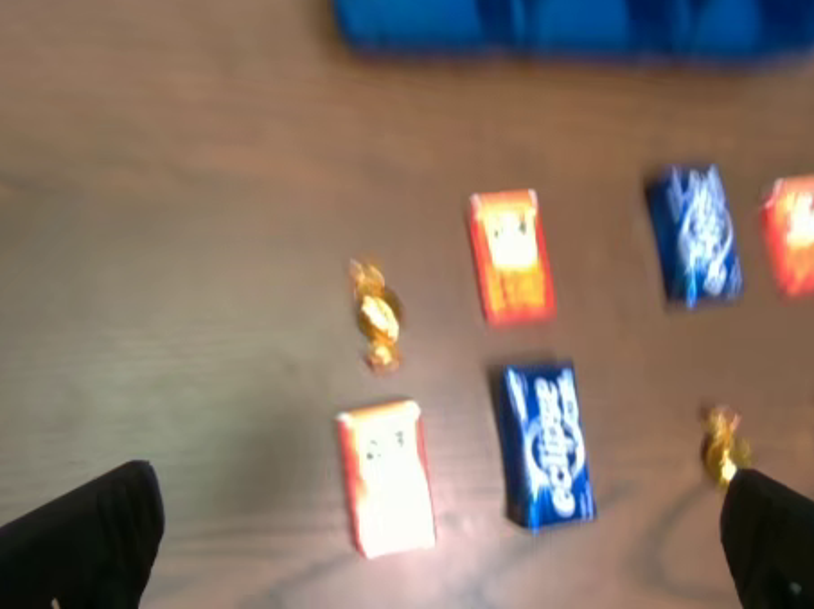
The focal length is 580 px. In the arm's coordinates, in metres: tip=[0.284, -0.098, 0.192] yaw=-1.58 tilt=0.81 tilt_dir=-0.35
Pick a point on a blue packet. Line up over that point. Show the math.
Blue packet: at (690, 220)
Where the gripper would land: (319, 468)
Offset right in the picture ≈ 0.209 m
Offset up in the picture ≈ 0.149 m
Picture right, in the arm's axes = (cos(yaw), sin(yaw)) = (cos(-1.58), sin(-1.58)) = (-0.009, -1.000)
Picture up, in the arm's axes = (-sin(yaw), cos(yaw)) = (1.000, -0.009)
Move = offset right · picture right + offset up · picture up = 0.209 · (-0.009, -1.000) + 0.149 · (1.000, -0.009) = (0.147, -0.210) m
Goal = tip + move = (0.284, -0.098) + (0.147, -0.210) = (0.431, -0.308) m
Length of the move = √(0.147² + (-0.210)²) = 0.256 m
Lined up to begin with (within 0.02 m)? 0.256 ≥ 0.02, so no
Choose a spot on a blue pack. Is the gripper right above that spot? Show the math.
Blue pack: at (676, 9)
Where the gripper would land: (319, 468)
Offset right in the picture ≈ 0.189 m
Offset up in the picture ≈ 0.273 m
Picture right, in the arm's axes = (cos(yaw), sin(yaw)) = (cos(-1.58), sin(-1.58)) = (-0.009, -1.000)
Picture up, in the arm's axes = (-sin(yaw), cos(yaw)) = (1.000, -0.009)
Move = offset right · picture right + offset up · picture up = 0.189 · (-0.009, -1.000) + 0.273 · (1.000, -0.009) = (0.271, -0.191) m
Goal = tip + move = (0.284, -0.098) + (0.271, -0.191) = (0.555, -0.289) m
Length of the move = √(0.271² + (-0.191)²) = 0.332 m
Lined up (within 0.02 m)? 0.332 ≥ 0.02, so no
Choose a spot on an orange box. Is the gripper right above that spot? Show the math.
Orange box: at (507, 234)
Where the gripper would land: (319, 468)
Offset right in the picture ≈ 0.095 m
Offset up in the picture ≈ 0.130 m
Picture right, in the arm's axes = (cos(yaw), sin(yaw)) = (cos(-1.58), sin(-1.58)) = (-0.009, -1.000)
Picture up, in the arm's axes = (-sin(yaw), cos(yaw)) = (1.000, -0.009)
Move = offset right · picture right + offset up · picture up = 0.095 · (-0.009, -1.000) + 0.130 · (1.000, -0.009) = (0.129, -0.096) m
Goal = tip + move = (0.284, -0.098) + (0.129, -0.096) = (0.413, -0.194) m
Length of the move = √(0.129² + (-0.096)²) = 0.161 m
Lined up (within 0.02 m)? 0.161 ≥ 0.02, so no
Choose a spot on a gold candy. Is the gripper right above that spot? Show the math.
Gold candy: at (376, 302)
Where the gripper would land: (319, 468)
Offset right in the picture ≈ 0.023 m
Offset up in the picture ≈ 0.084 m
Picture right, in the arm's axes = (cos(yaw), sin(yaw)) = (cos(-1.58), sin(-1.58)) = (-0.009, -1.000)
Picture up, in the arm's axes = (-sin(yaw), cos(yaw)) = (1.000, -0.009)
Move = offset right · picture right + offset up · picture up = 0.023 · (-0.009, -1.000) + 0.084 · (1.000, -0.009) = (0.084, -0.024) m
Goal = tip + move = (0.284, -0.098) + (0.084, -0.024) = (0.368, -0.122) m
Length of the move = √(0.084² + (-0.024)²) = 0.087 m
Lined up (within 0.02 m)? 0.087 ≥ 0.02, so no
